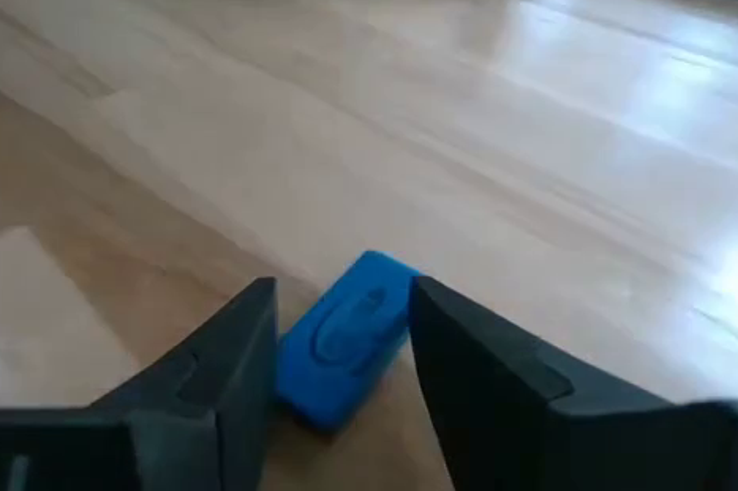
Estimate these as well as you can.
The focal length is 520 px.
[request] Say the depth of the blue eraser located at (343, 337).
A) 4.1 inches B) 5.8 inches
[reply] A
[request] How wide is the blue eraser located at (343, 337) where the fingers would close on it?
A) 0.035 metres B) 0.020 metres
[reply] B
